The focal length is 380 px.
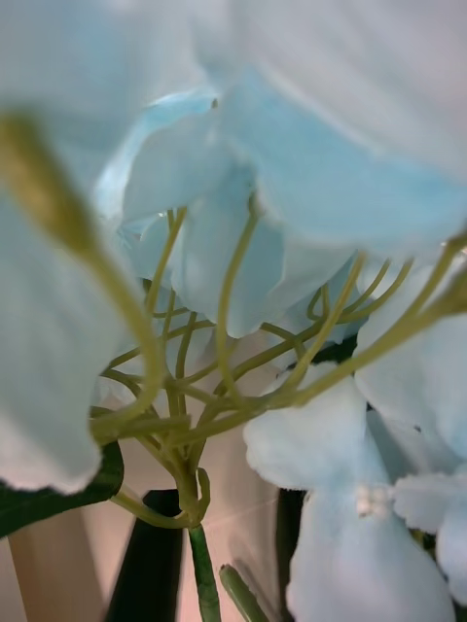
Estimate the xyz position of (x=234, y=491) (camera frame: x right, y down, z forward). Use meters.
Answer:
(0.001, 0.061, 0.129)

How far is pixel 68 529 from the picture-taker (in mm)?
146

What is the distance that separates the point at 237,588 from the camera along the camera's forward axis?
125mm

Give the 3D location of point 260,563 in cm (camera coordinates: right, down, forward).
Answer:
(1.0, 8.4, 12.6)

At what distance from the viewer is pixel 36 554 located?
0.491ft

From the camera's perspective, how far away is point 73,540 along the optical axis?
14.6 centimetres

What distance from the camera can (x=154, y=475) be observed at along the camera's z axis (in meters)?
0.137

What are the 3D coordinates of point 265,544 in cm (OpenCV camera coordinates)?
(1.1, 7.8, 12.6)

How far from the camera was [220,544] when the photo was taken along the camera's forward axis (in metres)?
0.130

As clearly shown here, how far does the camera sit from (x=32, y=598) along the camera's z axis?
150mm

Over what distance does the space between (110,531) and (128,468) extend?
0.99 inches

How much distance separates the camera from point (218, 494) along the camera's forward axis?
13.0 centimetres

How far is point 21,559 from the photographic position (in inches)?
5.96
